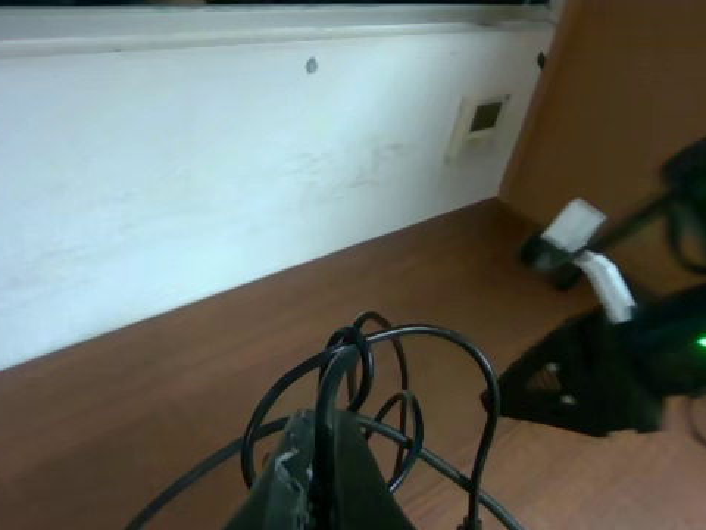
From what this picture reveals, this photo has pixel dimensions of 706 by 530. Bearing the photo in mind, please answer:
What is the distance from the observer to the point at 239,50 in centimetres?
54.1

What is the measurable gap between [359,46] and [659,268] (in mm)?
690

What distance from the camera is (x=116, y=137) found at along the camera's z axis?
50.5cm

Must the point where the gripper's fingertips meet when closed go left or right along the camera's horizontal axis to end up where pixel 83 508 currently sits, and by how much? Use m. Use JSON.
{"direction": "left", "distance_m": 0.265}

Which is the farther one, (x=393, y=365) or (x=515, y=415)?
(x=393, y=365)

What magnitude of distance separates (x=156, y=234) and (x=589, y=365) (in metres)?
0.515

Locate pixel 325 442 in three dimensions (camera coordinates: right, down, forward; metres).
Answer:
(-0.005, 0.029, 0.078)

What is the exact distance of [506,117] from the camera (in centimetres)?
97.4

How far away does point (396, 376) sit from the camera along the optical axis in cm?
66.0

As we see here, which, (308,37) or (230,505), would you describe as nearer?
(230,505)

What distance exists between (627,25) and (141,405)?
97.9 cm

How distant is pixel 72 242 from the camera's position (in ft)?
1.763

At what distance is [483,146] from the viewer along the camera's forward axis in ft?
3.211

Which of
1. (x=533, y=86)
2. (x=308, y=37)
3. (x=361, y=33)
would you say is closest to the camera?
(x=308, y=37)

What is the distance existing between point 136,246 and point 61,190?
4.63 inches

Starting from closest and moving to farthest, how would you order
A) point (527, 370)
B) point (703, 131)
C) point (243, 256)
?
1. point (527, 370)
2. point (243, 256)
3. point (703, 131)

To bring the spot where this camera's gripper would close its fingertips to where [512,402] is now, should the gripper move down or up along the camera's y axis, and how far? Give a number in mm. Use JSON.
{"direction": "down", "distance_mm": 56}

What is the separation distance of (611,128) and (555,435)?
595 mm

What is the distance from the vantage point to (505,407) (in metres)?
0.319

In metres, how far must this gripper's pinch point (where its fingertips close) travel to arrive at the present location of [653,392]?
0.252

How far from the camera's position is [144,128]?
0.519m

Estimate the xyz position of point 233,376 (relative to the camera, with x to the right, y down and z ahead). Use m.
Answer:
(-0.157, 0.145, 0.617)

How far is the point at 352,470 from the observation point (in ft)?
0.225

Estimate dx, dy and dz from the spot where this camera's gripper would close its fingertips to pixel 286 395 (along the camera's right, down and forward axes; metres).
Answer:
(-0.081, 0.132, 0.510)

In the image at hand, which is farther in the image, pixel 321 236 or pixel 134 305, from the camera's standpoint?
pixel 321 236

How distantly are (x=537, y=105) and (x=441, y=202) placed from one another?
0.928ft

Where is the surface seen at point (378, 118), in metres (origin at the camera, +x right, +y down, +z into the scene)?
(0.039, -0.227, 0.745)
